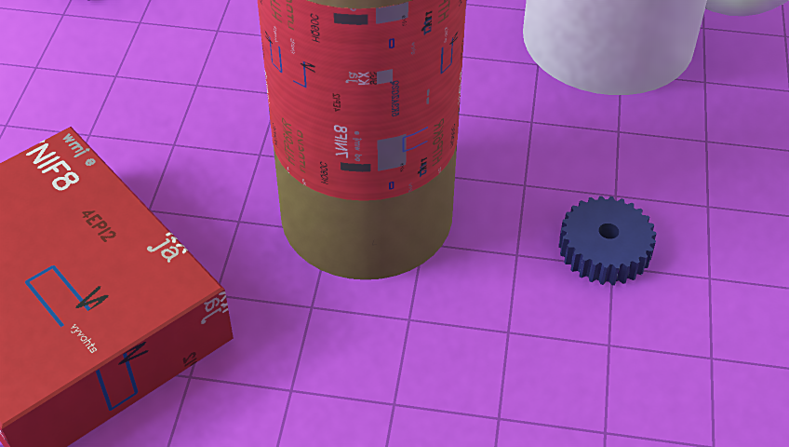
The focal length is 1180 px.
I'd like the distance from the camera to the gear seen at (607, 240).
Roughly 0.393 m from the viewpoint.
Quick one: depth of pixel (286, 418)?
The depth is 0.359 m.
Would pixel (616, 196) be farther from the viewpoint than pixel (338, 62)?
Yep
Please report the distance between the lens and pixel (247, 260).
0.399 m from the camera.
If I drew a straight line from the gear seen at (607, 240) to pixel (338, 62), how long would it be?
Around 0.123 m.
